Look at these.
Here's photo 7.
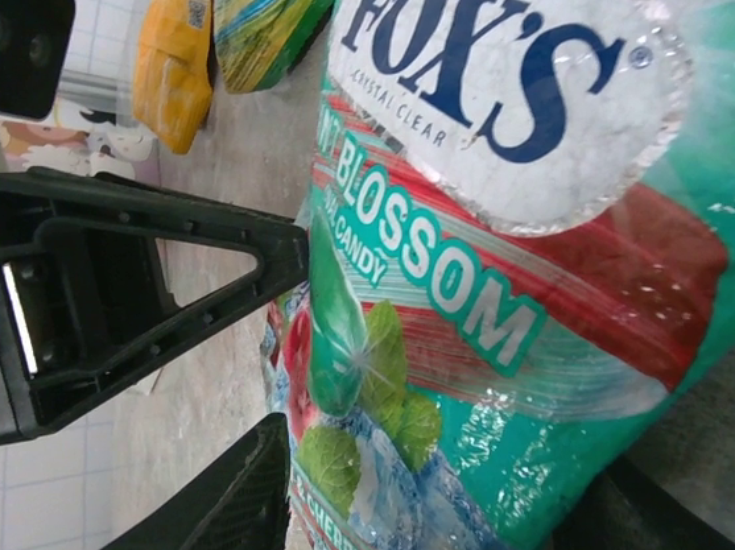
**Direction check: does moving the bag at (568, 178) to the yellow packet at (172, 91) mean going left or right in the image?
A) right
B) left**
B)

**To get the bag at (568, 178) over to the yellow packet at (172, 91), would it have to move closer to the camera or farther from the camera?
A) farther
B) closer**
A)

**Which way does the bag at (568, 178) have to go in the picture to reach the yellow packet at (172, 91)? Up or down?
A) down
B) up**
B)

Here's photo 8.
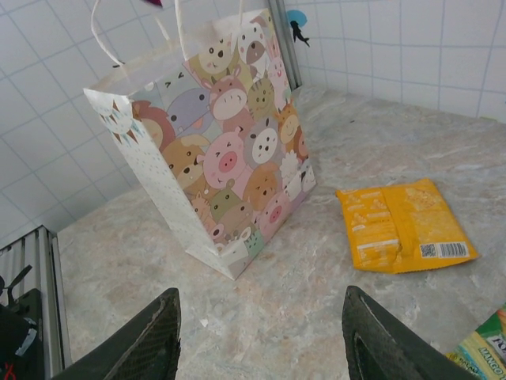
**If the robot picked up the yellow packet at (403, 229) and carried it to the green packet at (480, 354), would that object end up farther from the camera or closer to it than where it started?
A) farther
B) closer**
B)

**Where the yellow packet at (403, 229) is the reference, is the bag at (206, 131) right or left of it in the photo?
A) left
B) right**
A)

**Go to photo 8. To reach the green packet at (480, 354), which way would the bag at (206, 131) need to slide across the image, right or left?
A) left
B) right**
B)

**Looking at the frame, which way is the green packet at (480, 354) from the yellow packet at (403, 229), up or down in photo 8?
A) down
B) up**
A)

